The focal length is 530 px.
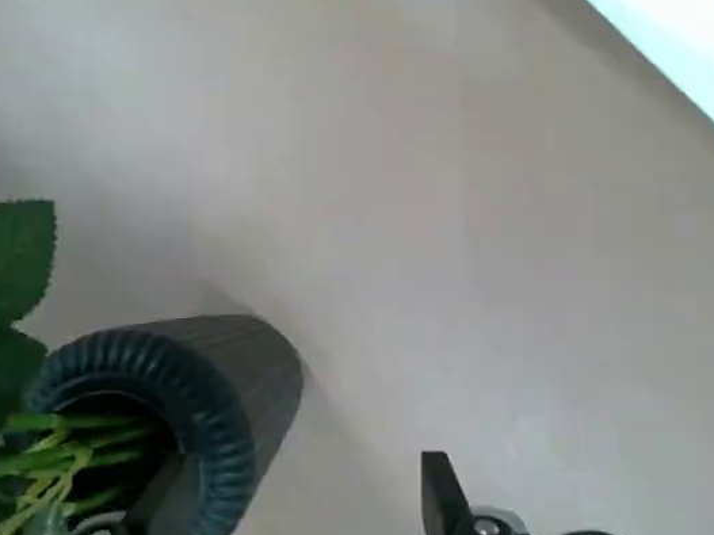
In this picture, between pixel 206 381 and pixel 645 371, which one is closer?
pixel 206 381

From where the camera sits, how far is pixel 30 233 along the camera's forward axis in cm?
17.4

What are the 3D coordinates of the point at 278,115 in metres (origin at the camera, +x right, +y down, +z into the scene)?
(-0.059, -0.113, 0.393)

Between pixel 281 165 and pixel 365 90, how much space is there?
8.5 cm

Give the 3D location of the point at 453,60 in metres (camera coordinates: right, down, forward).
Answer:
(0.072, -0.157, 0.402)

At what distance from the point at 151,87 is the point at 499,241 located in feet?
0.932

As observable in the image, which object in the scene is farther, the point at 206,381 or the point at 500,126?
the point at 500,126

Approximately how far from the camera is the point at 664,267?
1.296ft

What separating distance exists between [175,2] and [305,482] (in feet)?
1.217

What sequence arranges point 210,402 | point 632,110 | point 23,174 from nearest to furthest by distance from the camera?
point 210,402
point 23,174
point 632,110

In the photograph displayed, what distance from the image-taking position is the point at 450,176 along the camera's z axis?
39.4 cm

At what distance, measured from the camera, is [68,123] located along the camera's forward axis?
385 mm

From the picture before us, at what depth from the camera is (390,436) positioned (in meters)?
0.373

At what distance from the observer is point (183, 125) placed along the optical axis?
1.276ft

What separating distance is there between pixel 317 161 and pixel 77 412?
24.2cm

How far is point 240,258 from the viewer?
0.381 m

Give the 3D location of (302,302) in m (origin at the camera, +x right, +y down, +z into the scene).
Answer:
(-0.039, 0.026, 0.380)

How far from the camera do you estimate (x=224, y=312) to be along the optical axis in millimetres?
376

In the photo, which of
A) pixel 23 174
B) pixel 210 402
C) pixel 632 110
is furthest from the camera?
pixel 632 110

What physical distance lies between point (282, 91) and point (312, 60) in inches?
1.30

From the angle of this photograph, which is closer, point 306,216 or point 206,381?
point 206,381

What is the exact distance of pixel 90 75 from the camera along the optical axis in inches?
15.34

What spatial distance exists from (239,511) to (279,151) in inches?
10.17
